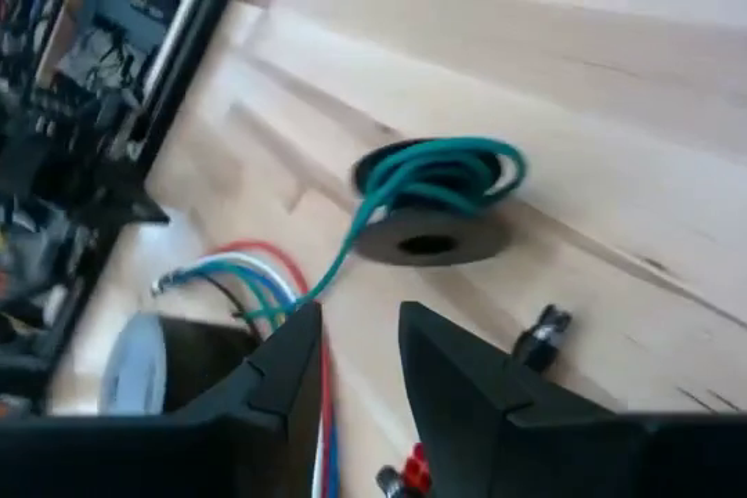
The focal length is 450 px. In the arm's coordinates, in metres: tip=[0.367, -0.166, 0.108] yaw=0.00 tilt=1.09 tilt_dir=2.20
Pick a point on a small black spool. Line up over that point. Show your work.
Small black spool: pixel (423, 235)
Going straight down, the gripper lands at: (554, 371)
Gap right in the picture ≈ -0.023 m
Gap up in the picture ≈ 0.053 m
Picture right, in the arm's axes = (cos(yaw), sin(yaw)) = (cos(0.00), sin(0.00)) = (1.000, 0.000)
Picture up, in the arm's axes = (-sin(yaw), cos(yaw)) = (0.000, 1.000)
Move = gap right · picture right + gap up · picture up = -0.023 · (1.000, 0.000) + 0.053 · (0.000, 1.000) = (-0.023, 0.053) m
New position = tip + move = (0.367, -0.166) + (-0.023, 0.053) = (0.344, -0.113) m
Distance to move = √((-0.023)² + 0.053²) = 0.058 m
Lined up already (within 0.02 m)? 0.058 ≥ 0.02, so no
